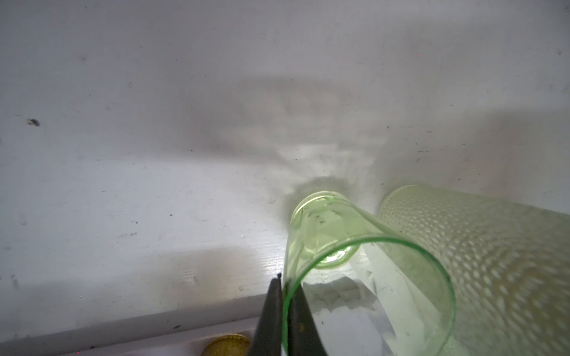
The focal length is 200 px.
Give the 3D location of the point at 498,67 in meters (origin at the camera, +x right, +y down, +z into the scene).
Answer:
(0.160, -0.074, 0.149)

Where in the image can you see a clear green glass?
(324,234)

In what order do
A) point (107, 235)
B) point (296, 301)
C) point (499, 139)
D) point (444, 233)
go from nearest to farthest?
point (296, 301) → point (444, 233) → point (107, 235) → point (499, 139)

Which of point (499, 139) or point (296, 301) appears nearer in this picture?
point (296, 301)

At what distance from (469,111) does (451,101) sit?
0.017 metres

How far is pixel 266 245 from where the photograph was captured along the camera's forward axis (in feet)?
0.516

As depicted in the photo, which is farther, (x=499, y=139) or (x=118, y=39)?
(x=499, y=139)

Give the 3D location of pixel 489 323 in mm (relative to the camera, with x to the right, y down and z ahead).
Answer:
(77, 53, 75)

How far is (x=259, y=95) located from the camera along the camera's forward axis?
135mm

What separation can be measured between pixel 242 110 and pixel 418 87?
128 millimetres

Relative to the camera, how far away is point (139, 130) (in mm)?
130

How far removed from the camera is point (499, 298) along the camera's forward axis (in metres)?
0.074

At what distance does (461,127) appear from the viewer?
0.155m

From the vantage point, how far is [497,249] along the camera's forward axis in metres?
0.083

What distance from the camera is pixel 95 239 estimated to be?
0.139 metres

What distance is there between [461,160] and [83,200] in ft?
0.915

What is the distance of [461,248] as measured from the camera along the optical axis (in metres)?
0.095

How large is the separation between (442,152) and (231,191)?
0.165 meters
